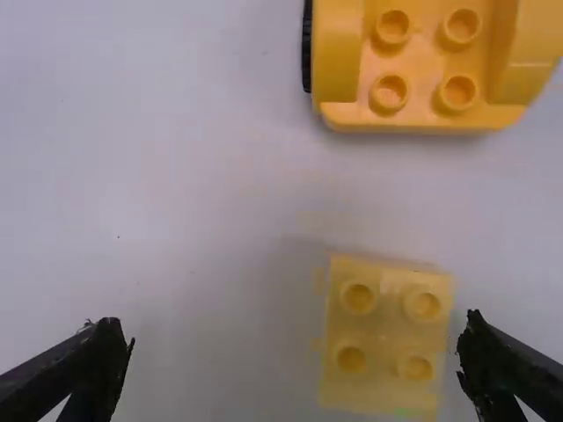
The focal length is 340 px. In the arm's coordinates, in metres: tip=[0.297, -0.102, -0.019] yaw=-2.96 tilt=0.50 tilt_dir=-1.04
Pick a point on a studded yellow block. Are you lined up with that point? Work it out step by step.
Studded yellow block: at (384, 338)
Spot straight below the gripper: (300, 320)
Offset right in the picture ≈ 0.026 m
Offset up in the picture ≈ 0.002 m
Picture right, in the arm's axes = (cos(yaw), sin(yaw)) = (cos(-2.96), sin(-2.96)) = (-0.984, -0.181)
Picture up, in the arm's axes = (-sin(yaw), cos(yaw)) = (0.181, -0.984)
Move = offset right * picture right + offset up * picture up = 0.026 * (-0.984, -0.181) + 0.002 * (0.181, -0.984) = (-0.025, -0.007) m
Target = tip + move = (0.297, -0.102) + (-0.025, -0.007) = (0.272, -0.109) m
Distance to move = sqrt((-0.025)^2 + (-0.007)^2) = 0.026 m
Lined up (within 0.02 m)? 0.026 >= 0.02, so no
